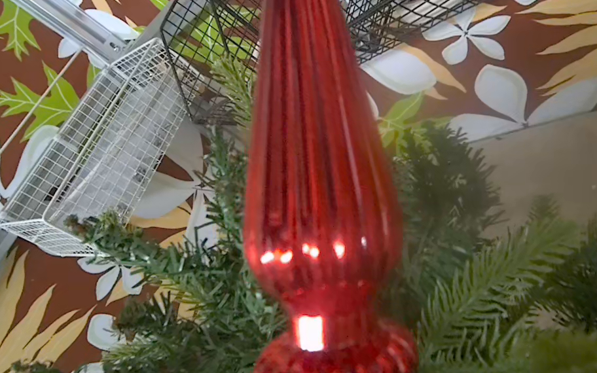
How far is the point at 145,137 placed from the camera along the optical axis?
23.49 inches

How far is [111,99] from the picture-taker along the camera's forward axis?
2.354 ft

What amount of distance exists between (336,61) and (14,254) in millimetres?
686

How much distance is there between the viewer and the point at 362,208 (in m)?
0.071

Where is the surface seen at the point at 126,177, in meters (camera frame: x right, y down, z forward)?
(-0.206, -0.013, 0.575)

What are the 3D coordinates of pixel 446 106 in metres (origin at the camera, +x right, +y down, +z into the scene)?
(0.208, -0.104, 0.587)

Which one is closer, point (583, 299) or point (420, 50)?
point (583, 299)

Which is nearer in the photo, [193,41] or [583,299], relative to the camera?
[583,299]

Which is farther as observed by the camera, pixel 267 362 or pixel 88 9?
pixel 88 9

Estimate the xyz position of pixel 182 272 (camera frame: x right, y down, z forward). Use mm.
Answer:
(-46, 33, 194)

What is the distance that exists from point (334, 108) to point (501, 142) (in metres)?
0.558

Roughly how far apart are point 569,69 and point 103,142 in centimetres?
61.3

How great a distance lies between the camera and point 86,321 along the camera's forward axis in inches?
26.86

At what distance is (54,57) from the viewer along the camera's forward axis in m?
0.701

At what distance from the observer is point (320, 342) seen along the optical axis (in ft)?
0.248

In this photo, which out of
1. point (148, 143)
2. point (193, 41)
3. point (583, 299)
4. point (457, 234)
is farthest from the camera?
point (193, 41)

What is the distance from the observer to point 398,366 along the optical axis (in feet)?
0.249

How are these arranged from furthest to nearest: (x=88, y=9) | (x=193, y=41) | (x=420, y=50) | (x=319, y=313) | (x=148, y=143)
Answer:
(x=88, y=9)
(x=193, y=41)
(x=148, y=143)
(x=420, y=50)
(x=319, y=313)

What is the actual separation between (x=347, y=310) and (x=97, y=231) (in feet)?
0.504

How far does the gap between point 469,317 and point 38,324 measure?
0.645 m

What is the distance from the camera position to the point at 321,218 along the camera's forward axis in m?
0.071

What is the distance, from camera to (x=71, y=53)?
28.17 inches

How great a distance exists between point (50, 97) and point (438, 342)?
0.687 metres
